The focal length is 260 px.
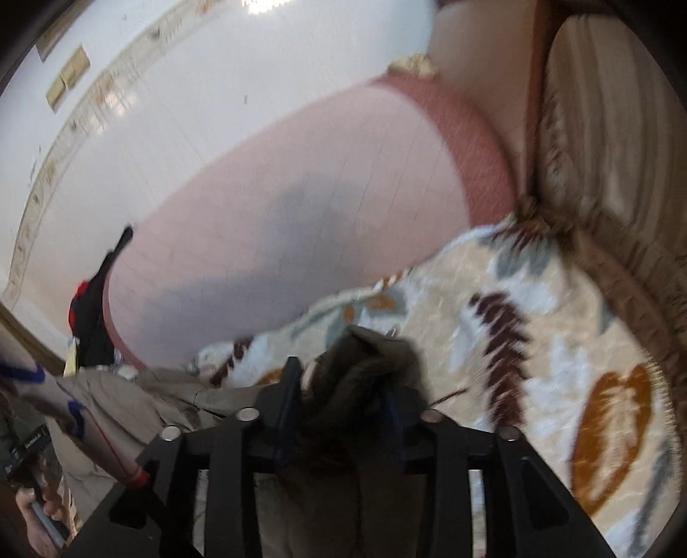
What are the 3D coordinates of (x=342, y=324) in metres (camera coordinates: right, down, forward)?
(0.004, 0.036, 0.343)

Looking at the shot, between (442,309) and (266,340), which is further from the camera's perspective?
(266,340)

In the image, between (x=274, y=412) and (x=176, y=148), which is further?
(x=176, y=148)

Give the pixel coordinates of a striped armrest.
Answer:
[601,128]

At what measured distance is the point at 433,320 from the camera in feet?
0.944

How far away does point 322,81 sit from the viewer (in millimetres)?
402

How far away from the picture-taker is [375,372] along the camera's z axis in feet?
0.308

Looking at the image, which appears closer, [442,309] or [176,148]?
[442,309]

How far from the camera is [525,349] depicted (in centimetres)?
21.1

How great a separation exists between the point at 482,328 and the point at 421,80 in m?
0.431

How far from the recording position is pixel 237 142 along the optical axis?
0.466 metres

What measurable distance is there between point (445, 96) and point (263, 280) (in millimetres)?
393

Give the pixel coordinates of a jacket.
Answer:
(365, 370)

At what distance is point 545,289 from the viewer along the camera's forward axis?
23.6 centimetres

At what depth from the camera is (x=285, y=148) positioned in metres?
0.330

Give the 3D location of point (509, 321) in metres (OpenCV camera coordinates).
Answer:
(0.177, 0.025, 0.232)

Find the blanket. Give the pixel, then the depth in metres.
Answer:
[537,343], 0.209 metres

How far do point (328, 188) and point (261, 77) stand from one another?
1.127ft

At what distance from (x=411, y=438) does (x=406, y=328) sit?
0.240m

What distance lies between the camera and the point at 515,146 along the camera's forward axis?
0.271 meters
